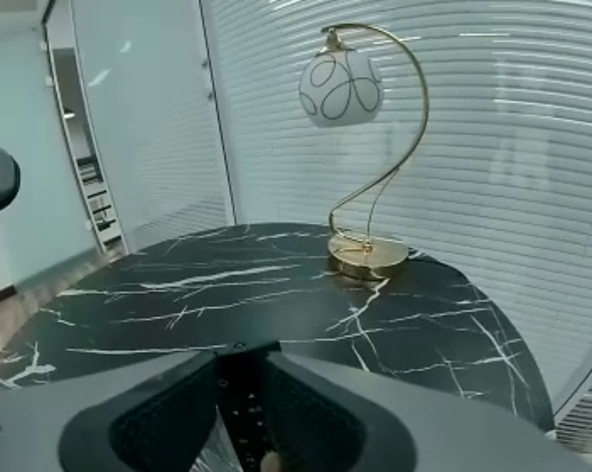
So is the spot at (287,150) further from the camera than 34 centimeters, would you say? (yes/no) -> Yes
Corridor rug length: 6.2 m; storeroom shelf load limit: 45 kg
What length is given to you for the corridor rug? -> 6.2 m
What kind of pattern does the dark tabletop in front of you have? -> It has a marble-like pattern of thin white veins.
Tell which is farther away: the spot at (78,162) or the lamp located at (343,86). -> The spot at (78,162)
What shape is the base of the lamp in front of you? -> Round, like a disc
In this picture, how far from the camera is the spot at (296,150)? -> 63.4 centimeters
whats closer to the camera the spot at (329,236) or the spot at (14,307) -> The spot at (329,236)
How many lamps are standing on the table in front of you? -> There is one lamp on the table.
